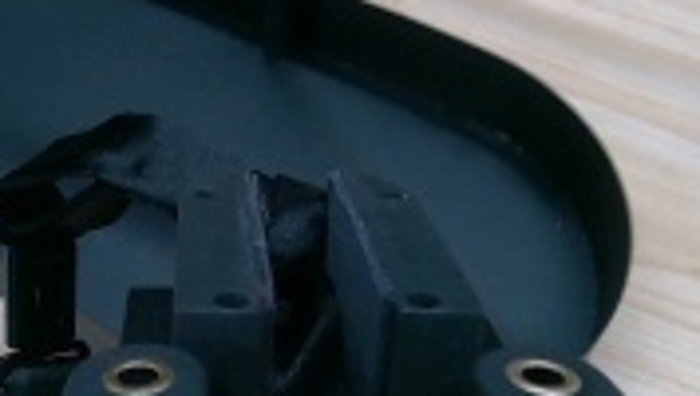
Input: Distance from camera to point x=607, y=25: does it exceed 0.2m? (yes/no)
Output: yes
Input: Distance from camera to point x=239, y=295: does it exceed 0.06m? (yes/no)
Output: yes
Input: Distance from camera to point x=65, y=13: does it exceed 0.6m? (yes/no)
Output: no
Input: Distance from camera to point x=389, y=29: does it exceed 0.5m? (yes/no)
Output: no
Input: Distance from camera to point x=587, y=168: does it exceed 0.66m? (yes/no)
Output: no
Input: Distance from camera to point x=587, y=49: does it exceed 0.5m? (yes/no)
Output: no
